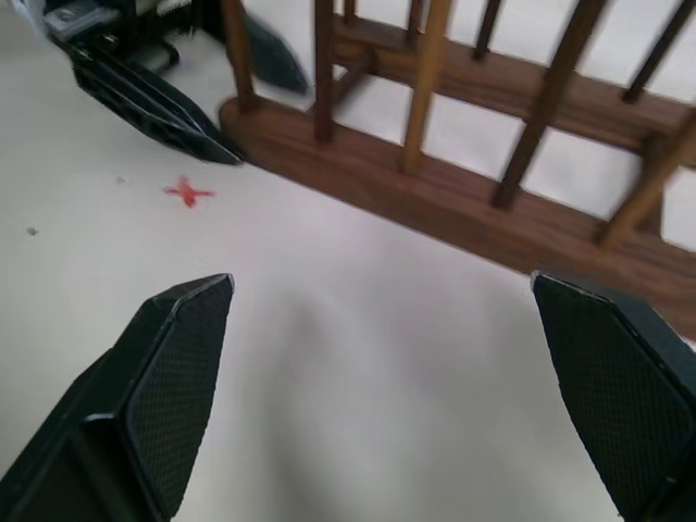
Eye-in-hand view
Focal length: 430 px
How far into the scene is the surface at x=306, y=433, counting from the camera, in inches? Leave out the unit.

4.9

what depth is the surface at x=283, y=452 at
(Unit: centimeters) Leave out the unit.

12.2

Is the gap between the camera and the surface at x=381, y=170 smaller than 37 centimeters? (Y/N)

Y

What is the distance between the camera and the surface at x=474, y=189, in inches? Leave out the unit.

6.7

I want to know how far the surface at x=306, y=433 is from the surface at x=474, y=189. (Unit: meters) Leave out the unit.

0.111

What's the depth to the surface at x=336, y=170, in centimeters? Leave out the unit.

17.8

